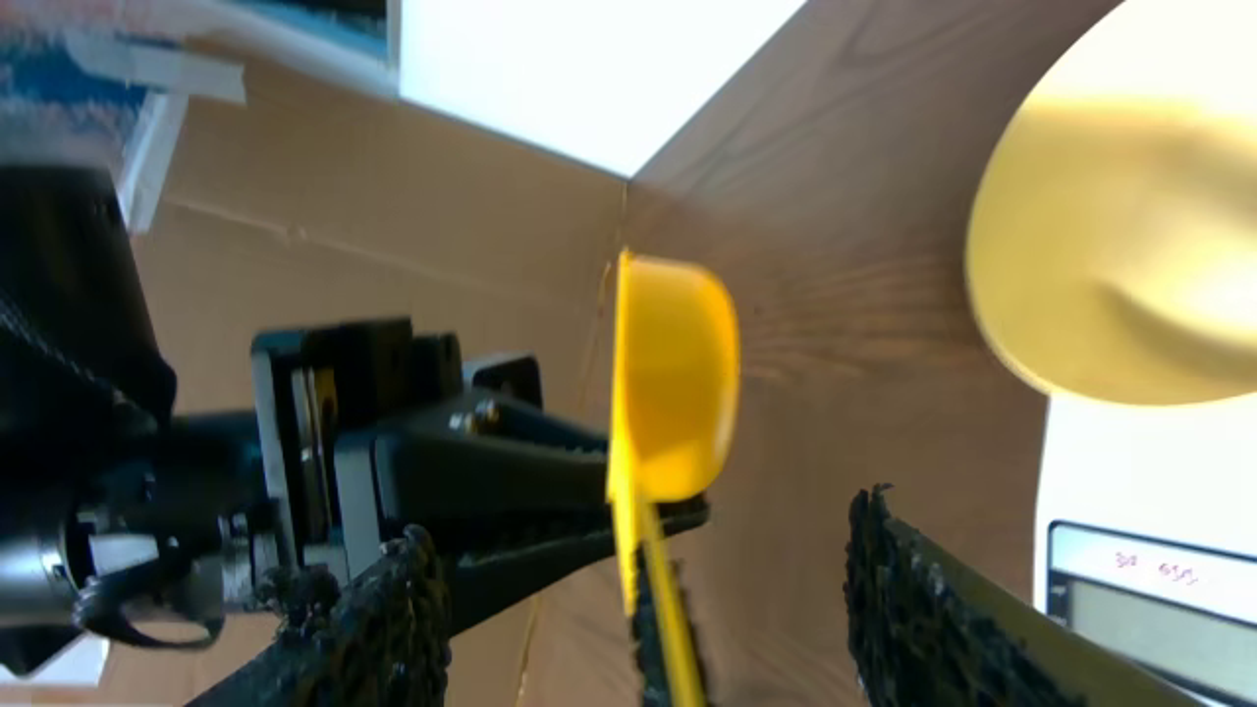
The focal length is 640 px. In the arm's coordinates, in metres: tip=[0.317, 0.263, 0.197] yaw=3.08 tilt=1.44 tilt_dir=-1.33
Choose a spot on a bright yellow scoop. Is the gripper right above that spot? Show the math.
Bright yellow scoop: at (674, 385)
Where the gripper would land: (628, 585)
Error right in the picture ≈ -0.005 m (measured in the arm's xy plane; from this camera angle, the point appears right of the landing spot)
Error up in the picture ≈ 0.052 m
Picture right, in the arm's axes = (cos(yaw), sin(yaw)) = (cos(3.08), sin(3.08)) = (-0.998, 0.062)
Picture up, in the arm's axes = (-sin(yaw), cos(yaw)) = (-0.062, -0.998)
Move = error right × picture right + error up × picture up = -0.005 × (-0.998, 0.062) + 0.052 × (-0.062, -0.998) = (0.002, -0.052) m
Target = tip + move = (0.317, 0.263) + (0.002, -0.052) = (0.319, 0.211) m
Distance to move = √(0.002² + (-0.052)²) = 0.052 m
Lined up (within 0.02 m)? 0.052 ≥ 0.02, so no
